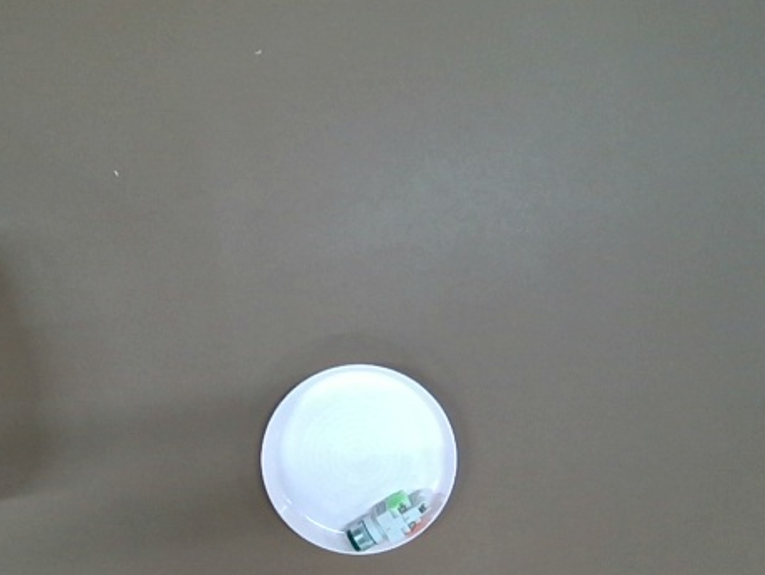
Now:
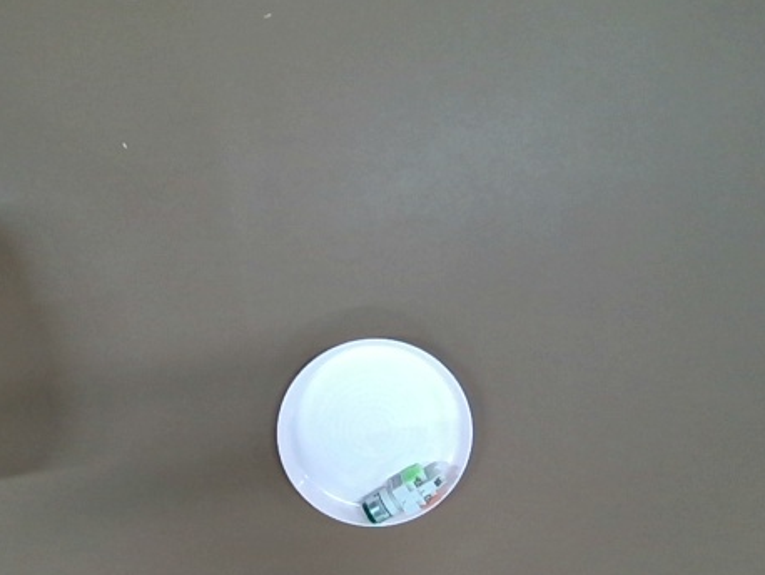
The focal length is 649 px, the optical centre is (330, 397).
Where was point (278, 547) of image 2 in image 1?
out of view
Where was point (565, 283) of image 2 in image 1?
[547, 312]
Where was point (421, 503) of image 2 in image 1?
[406, 531]
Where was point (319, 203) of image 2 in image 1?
[306, 231]
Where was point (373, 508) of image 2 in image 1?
[357, 536]
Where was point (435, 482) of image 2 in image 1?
[419, 509]
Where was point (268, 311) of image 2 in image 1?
[254, 337]
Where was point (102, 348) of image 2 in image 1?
[88, 372]
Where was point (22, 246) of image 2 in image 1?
[11, 269]
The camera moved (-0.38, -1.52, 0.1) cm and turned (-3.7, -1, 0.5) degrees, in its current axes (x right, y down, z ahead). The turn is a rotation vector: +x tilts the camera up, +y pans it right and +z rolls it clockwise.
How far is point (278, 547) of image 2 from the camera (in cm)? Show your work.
Same point in image 1: out of view, so can't triangulate
Estimated depth ≈ 66.1 cm
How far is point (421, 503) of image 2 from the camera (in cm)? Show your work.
Same point in image 1: (406, 531)
Lens distortion: small
With the camera's turn undone = (406, 531) rotated by (3.7, 1, -0.5) degrees = (418, 487)
Disparity in y = 487 - 503 = -16 px
Pixels from centre = 487 - 397 = 90 px
Depth = (focal length × move down - pixels from centre × move ahead) / disparity = (649 × (-1.52) - 90 × 0.1) / (-16) = (-986.48 - 9) / (-16) = -995.48 / (-16) = 62.2 cm
